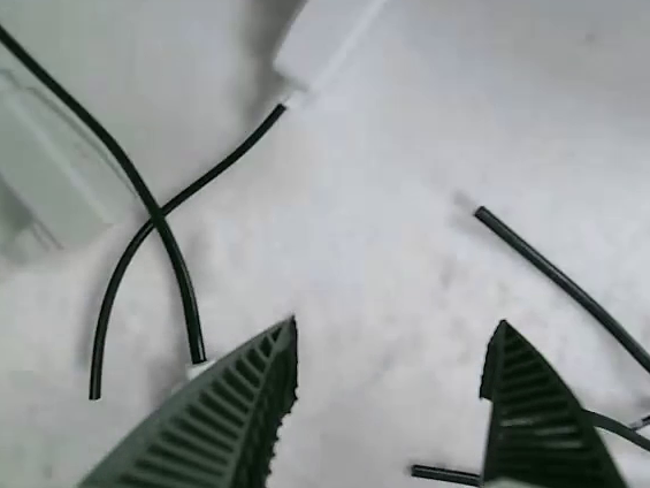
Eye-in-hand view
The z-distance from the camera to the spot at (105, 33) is 186 millimeters.
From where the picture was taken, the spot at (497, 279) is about 206 millimeters away.
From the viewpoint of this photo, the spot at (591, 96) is 195 millimeters away.
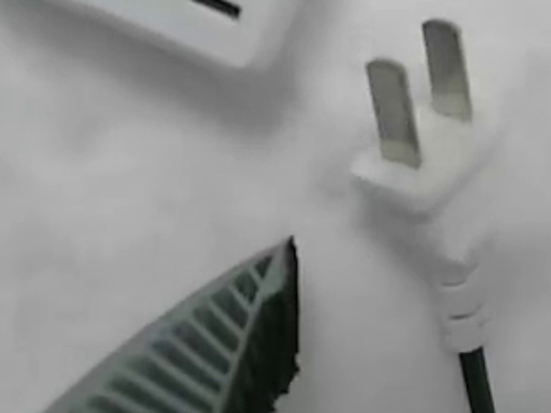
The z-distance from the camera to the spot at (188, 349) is 106 millimeters.
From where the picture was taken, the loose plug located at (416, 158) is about 132 millimeters away.
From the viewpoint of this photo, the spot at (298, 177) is 140 millimeters away.
